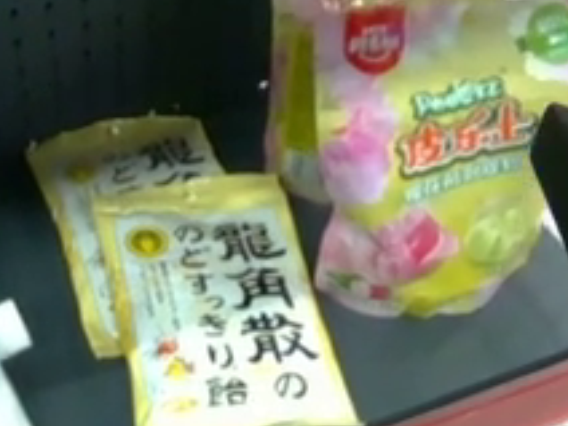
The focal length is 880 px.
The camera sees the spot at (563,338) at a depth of 601 mm.
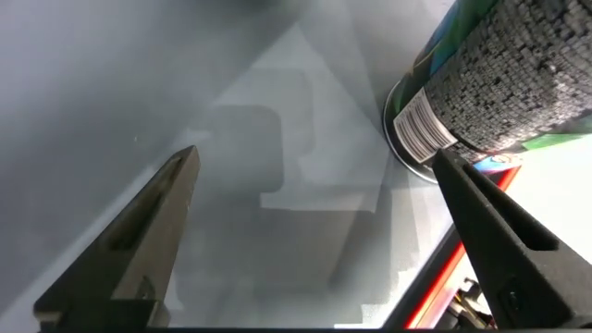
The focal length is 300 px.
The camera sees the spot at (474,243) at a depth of 99 mm.
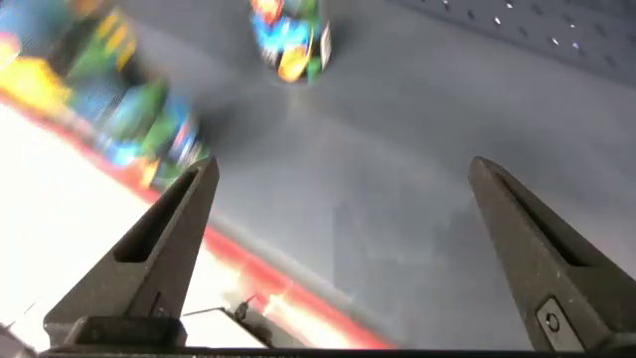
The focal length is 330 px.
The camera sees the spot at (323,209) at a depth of 262 mm.
